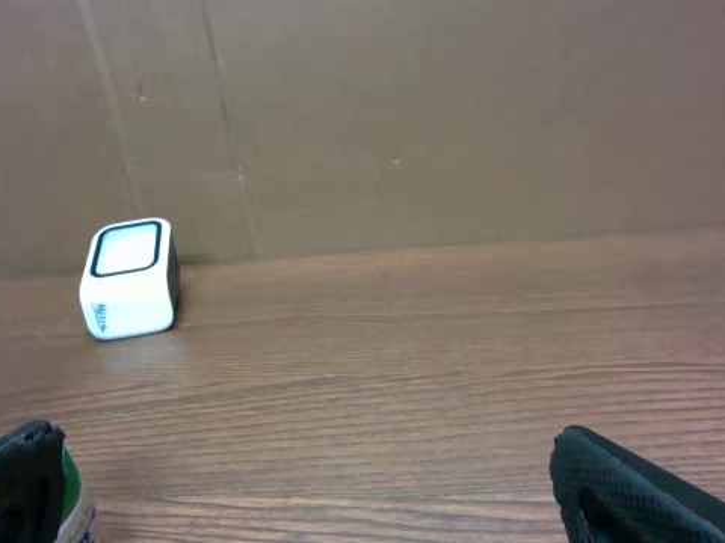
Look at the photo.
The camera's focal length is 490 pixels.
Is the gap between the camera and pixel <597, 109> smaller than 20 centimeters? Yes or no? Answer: No.
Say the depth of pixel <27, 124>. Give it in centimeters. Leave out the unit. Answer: 57.6
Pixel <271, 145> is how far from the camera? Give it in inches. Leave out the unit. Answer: 22.9
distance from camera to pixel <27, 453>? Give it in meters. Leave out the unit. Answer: 0.079
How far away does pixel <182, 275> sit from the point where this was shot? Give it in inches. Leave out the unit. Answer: 24.4
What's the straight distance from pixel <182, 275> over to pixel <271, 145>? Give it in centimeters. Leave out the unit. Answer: 20.4
